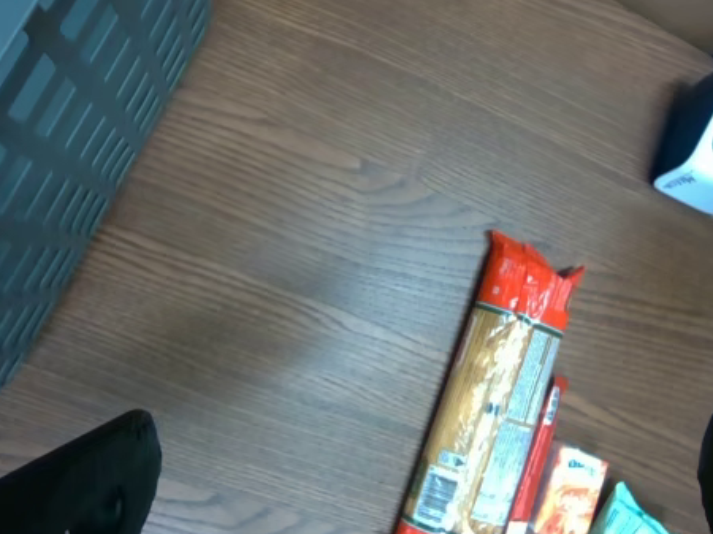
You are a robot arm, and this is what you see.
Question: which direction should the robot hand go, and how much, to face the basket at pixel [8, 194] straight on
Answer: left 16.7 centimetres / up 0.5 centimetres

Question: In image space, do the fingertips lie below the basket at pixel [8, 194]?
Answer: yes

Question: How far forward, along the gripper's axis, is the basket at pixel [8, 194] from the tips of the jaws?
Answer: approximately 12.4 centimetres

